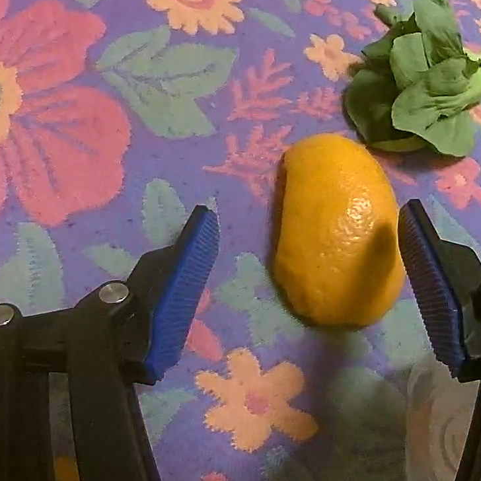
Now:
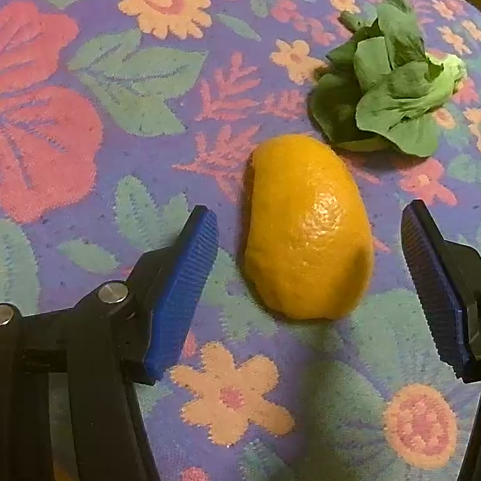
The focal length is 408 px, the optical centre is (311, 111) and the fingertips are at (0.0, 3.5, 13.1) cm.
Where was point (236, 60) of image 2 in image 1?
[269, 56]
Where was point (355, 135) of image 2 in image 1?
[390, 134]
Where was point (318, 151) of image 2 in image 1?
[351, 152]
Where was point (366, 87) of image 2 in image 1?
[402, 85]
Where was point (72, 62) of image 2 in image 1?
[99, 61]
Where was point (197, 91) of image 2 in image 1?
[229, 90]
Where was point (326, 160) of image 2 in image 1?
[359, 162]
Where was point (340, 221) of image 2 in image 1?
[373, 227]
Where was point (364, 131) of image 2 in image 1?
[400, 131]
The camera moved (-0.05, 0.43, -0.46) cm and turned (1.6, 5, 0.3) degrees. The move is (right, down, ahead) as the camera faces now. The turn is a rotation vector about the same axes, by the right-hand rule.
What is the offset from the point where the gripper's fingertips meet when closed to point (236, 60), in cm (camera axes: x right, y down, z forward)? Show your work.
Same point in image 1: (269, 56)
Lens distortion: small
Without the rotation = (269, 56) rotated by (-1.6, -5, -0.3) degrees = (233, 67)
Shift in y = 67 - 60 = 7 px, too small to triangulate
Estimated depth ≈ 18.8 cm
Right of the camera = (x - centre x) × depth / focal length = (236 - 311) × 18.8 / 408 = -3.5 cm
Down from the camera = (y - centre y) × depth / focal length = (60 - 111) × 18.8 / 408 = -2.4 cm
From the fingertips = (right, down, depth) - fingertips = (-3.5, -2.4, 18.8) - (0.0, 3.5, 13.1) = (-3.5, -5.9, 5.7) cm
Would the fingertips close on that exact spot? no
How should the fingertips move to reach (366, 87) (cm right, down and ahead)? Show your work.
Same point in image 1: (402, 85)
Lens distortion: small
Without the rotation = (402, 85) rotated by (-1.6, -5, -0.3) degrees = (365, 96)
Shift in y = 96 - 87 = 9 px, too small to triangulate
Estimated depth ≈ 17.6 cm
Right of the camera = (x - centre x) × depth / focal length = (366 - 311) × 17.6 / 408 = 2.4 cm
Down from the camera = (y - centre y) × depth / focal length = (87 - 111) × 17.6 / 408 = -1.0 cm
From the fingertips = (right, down, depth) - fingertips = (2.4, -1.0, 17.6) - (0.0, 3.5, 13.1) = (2.4, -4.5, 4.5) cm
Would the fingertips close on that exact spot? no
